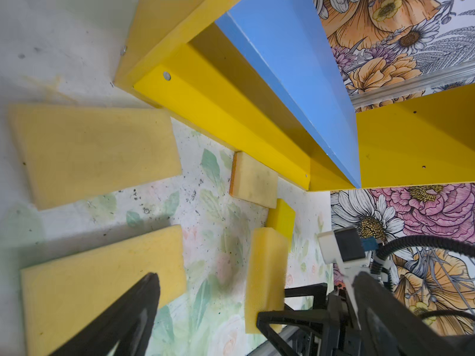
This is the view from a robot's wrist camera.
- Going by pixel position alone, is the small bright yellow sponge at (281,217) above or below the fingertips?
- Above.
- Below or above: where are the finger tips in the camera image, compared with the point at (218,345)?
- Above.
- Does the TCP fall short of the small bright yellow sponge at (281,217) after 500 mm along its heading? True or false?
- False.
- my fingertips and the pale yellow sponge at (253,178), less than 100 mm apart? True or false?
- False.
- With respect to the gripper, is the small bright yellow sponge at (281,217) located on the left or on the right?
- Right.
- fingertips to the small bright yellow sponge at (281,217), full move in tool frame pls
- Right by 51 mm / down by 166 mm / forward by 256 mm.
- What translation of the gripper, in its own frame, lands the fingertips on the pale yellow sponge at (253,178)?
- Left by 3 mm / down by 77 mm / forward by 241 mm.
